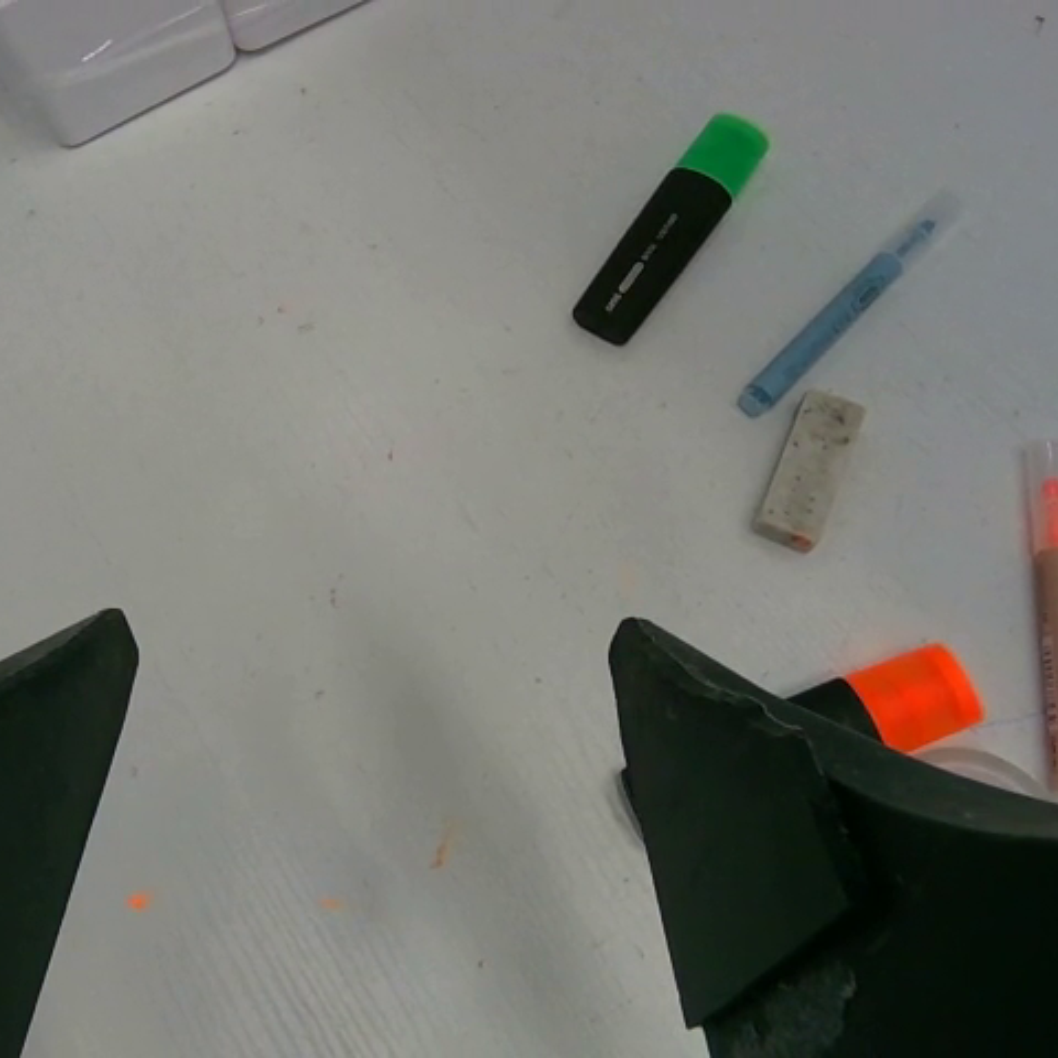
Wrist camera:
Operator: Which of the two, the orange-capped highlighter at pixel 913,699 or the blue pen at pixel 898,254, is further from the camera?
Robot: The blue pen
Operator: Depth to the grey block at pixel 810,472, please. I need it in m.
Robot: 0.284 meters
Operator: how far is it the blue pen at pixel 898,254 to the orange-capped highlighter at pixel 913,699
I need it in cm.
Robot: 16.9 centimeters
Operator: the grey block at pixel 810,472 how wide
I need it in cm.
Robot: 1.9 centimeters
